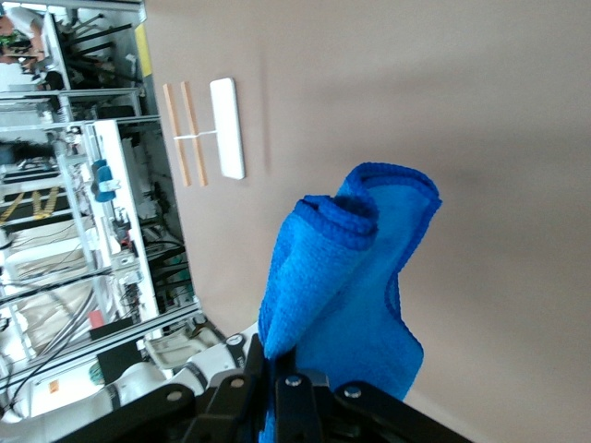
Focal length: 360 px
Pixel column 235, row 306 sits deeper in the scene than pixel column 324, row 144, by 536 millimetres.
